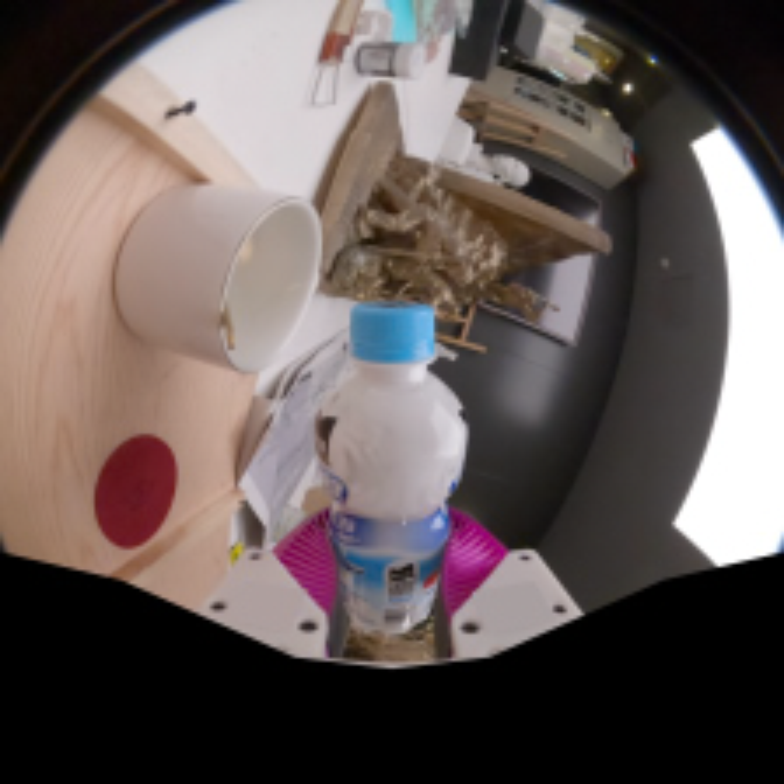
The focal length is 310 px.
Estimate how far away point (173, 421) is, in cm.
17.4
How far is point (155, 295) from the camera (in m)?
0.087
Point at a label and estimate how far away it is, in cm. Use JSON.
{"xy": [411, 554], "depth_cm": 10.1}
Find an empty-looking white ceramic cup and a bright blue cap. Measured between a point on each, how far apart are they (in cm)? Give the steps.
Empty-looking white ceramic cup: at (222, 274), depth ≈ 8.4 cm
Bright blue cap: at (386, 334), depth ≈ 8.8 cm
Difference in the image plane ≈ 5.9 cm
Depth difference = 8.8 − 8.4 = 0.4 cm
Straight-line distance = √(difference in the image plane² + depth difference²) = √(5.9² + 0.4²) = 5.9 cm
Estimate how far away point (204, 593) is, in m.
0.254
